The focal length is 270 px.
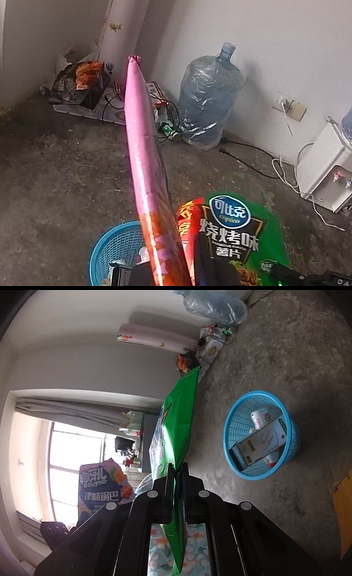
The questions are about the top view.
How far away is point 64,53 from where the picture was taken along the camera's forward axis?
1277 mm

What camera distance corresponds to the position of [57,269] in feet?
2.009

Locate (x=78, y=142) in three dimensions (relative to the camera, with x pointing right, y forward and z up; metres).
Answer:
(-0.393, 1.035, 0.011)

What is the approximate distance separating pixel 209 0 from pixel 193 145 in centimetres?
71.1

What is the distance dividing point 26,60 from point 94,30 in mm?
442

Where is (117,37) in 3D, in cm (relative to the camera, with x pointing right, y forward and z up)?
(-26.5, 113.8, 48.5)

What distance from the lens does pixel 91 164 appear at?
96.3 cm

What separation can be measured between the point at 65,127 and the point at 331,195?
132.9 cm

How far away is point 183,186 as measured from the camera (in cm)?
103.4

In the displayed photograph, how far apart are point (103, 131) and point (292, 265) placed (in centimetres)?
95.5

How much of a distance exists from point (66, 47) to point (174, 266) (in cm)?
147.1

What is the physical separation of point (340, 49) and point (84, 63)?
1.200 metres

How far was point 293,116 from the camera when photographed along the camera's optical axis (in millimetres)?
1318

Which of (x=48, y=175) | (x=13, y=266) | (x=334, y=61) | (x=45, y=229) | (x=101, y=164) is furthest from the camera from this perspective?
(x=334, y=61)

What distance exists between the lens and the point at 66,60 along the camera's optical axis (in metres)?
1.242

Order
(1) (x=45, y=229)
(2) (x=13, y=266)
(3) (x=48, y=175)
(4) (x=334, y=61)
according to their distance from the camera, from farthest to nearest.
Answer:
(4) (x=334, y=61) > (3) (x=48, y=175) > (1) (x=45, y=229) > (2) (x=13, y=266)

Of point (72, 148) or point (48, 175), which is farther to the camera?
point (72, 148)

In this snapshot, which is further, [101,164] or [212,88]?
[212,88]

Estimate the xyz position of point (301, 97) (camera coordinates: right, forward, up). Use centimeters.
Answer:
(63.8, 126.1, 24.8)

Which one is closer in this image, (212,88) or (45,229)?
(45,229)

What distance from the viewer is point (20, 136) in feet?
3.131

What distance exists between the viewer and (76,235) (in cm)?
71.5

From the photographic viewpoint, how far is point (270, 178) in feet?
4.189
